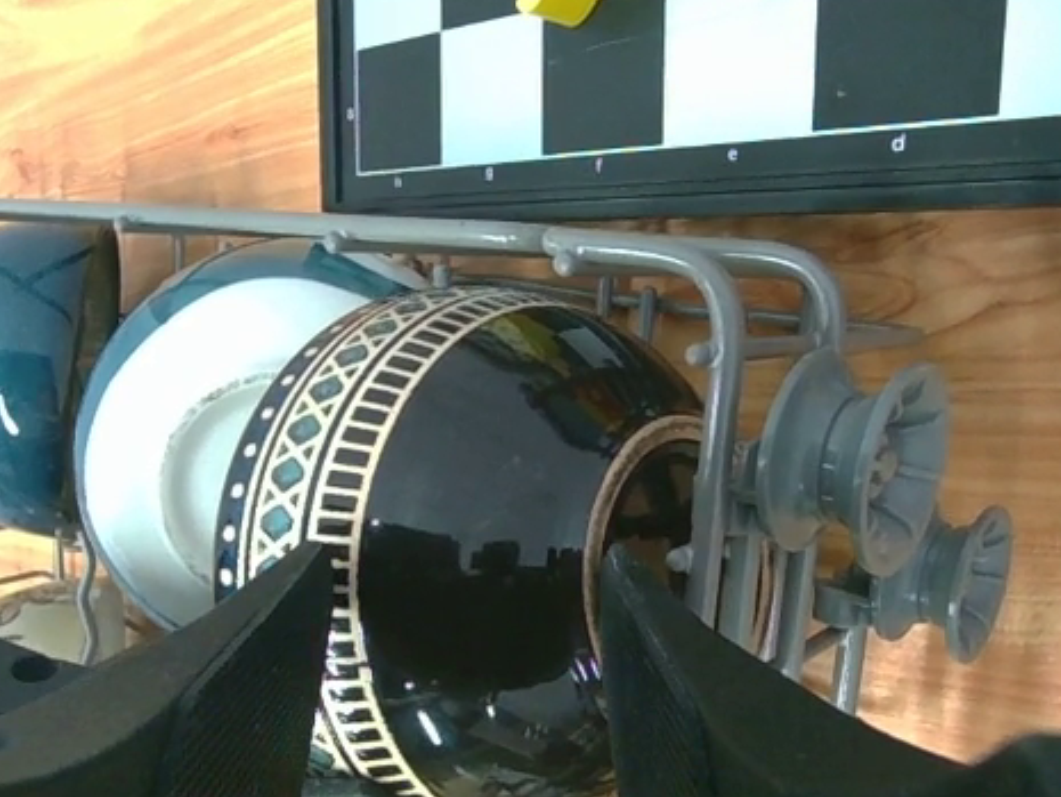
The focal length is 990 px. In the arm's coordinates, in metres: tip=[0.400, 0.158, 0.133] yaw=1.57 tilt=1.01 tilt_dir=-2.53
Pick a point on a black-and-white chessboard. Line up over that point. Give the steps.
Black-and-white chessboard: pixel (957, 46)
Going straight down, the gripper lands at: (462, 564)
Gap right in the image: about 0.038 m
Gap up in the image: about 0.088 m
Image right, in the arm's axes = (cos(yaw), sin(yaw)) = (cos(1.57), sin(1.57)) = (0.001, 1.000)
Image up, in the arm's axes = (-sin(yaw), cos(yaw)) = (-1.000, 0.001)
Move = gap right * image right + gap up * image up = 0.038 * (0.001, 1.000) + 0.088 * (-1.000, 0.001) = (-0.088, 0.038) m
New position = tip + move = (0.400, 0.158) + (-0.088, 0.038) = (0.312, 0.196) m
Length of the move = sqrt((-0.088)^2 + 0.038^2) = 0.096 m
Lined up to begin with (within 0.02 m)? 0.096 >= 0.02, so no
